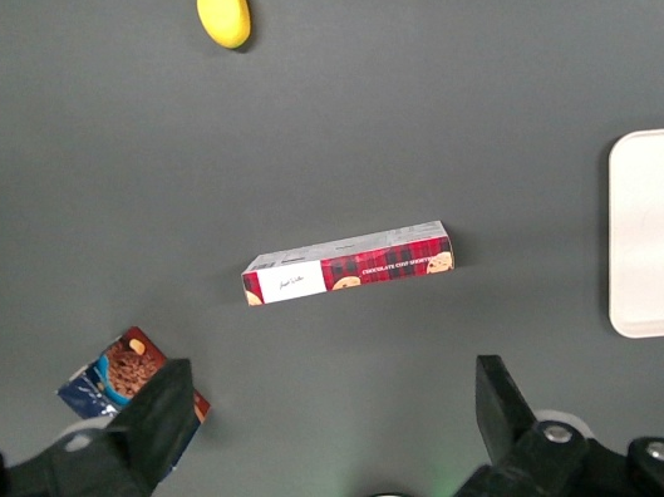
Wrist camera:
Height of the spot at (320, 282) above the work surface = 8.4 centimeters.
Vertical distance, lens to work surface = 60.1 centimeters.
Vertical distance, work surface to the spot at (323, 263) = 8.1 centimeters.
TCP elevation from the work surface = 45.2 centimeters.
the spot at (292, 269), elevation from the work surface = 8.2 centimeters.
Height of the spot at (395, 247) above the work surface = 7.9 centimeters.
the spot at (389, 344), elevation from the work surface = 0.0 centimeters.
